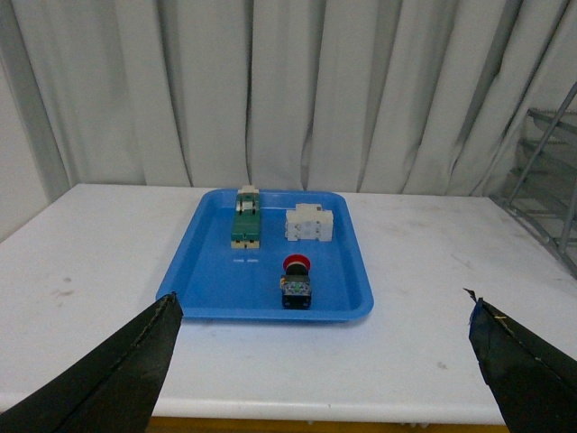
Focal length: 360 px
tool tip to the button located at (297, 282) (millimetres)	357
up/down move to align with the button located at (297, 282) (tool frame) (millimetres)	224 down
